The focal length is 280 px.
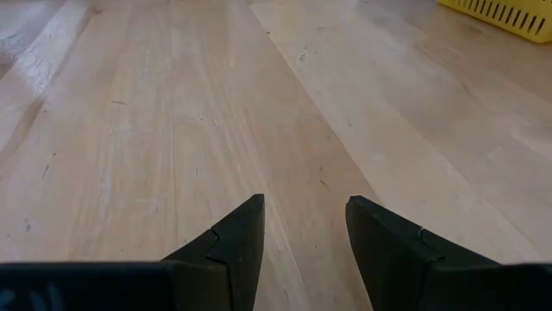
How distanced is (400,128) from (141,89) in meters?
0.18

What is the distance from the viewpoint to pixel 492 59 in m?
0.23

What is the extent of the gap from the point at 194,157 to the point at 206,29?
182 mm

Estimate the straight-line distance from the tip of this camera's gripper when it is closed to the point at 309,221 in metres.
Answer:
0.02

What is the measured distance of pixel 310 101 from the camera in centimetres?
19.2

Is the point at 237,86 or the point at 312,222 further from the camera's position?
the point at 237,86

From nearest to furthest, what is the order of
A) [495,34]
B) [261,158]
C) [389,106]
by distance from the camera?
1. [261,158]
2. [389,106]
3. [495,34]

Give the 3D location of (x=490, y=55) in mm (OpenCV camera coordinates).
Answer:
(175, -83, 230)

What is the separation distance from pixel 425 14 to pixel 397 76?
13.7 cm

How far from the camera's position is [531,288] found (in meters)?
0.04

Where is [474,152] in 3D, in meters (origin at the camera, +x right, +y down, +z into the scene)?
(0.109, -0.003, 0.155)

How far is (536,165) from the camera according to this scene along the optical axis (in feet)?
0.48

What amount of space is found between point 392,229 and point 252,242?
0.04 meters

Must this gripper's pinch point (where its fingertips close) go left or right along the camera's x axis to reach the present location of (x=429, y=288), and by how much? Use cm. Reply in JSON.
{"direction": "right", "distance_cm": 2.1}

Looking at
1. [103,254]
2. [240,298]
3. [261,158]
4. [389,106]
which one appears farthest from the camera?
[389,106]

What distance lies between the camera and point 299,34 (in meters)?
0.27

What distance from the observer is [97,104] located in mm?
201

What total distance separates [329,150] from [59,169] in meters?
0.15

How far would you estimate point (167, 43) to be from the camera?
0.879ft

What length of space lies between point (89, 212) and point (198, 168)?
0.06 meters

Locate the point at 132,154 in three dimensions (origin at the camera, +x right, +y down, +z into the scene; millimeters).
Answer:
(-83, -2, 162)

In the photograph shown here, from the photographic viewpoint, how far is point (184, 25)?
0.980 ft

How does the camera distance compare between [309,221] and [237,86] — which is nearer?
[309,221]

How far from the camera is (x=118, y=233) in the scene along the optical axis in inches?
5.02

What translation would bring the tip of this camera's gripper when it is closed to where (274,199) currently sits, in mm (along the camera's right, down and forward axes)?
(-11, 1, 28)

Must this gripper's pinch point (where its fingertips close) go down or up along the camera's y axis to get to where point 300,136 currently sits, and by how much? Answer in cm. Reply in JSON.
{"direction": "up", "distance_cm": 3.1}

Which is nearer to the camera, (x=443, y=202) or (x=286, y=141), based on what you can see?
(x=443, y=202)
